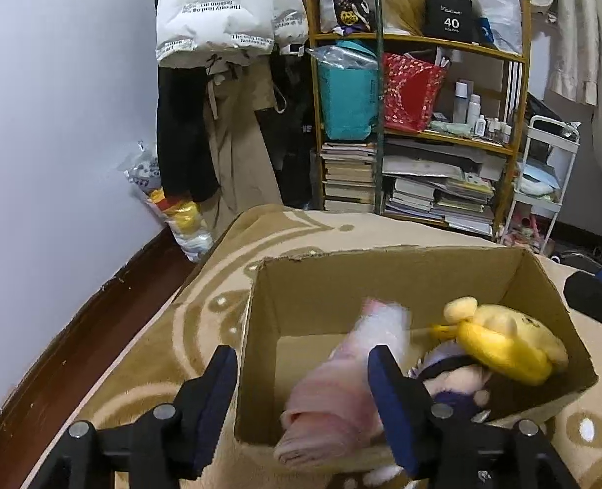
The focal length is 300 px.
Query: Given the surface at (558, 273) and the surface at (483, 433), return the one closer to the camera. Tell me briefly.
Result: Should be the surface at (483, 433).
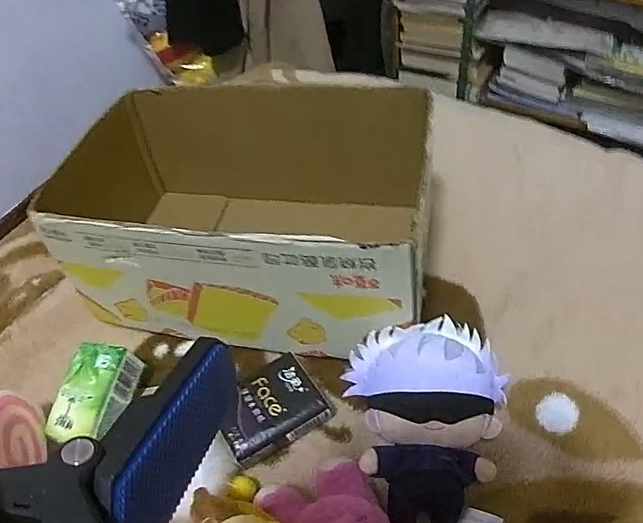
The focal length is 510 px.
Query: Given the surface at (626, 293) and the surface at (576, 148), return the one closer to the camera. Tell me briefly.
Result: Should be the surface at (626, 293).
